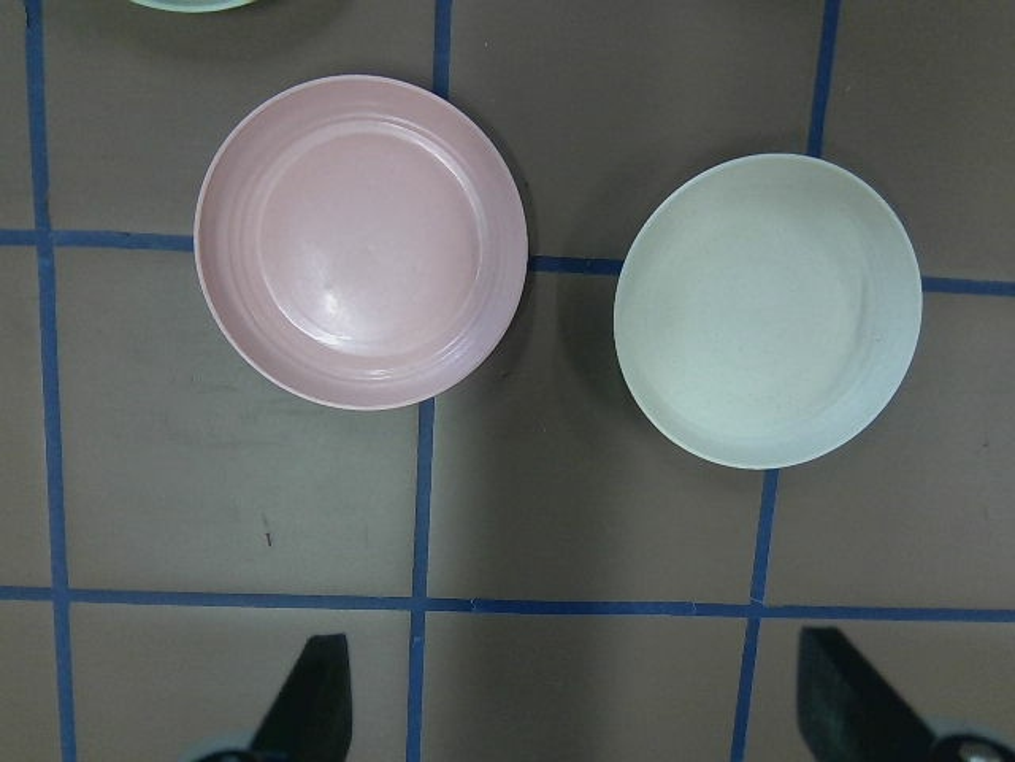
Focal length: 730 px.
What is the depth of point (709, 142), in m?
0.475
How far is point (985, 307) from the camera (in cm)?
50.5
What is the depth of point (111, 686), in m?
0.518
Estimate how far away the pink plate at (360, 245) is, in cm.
44.3
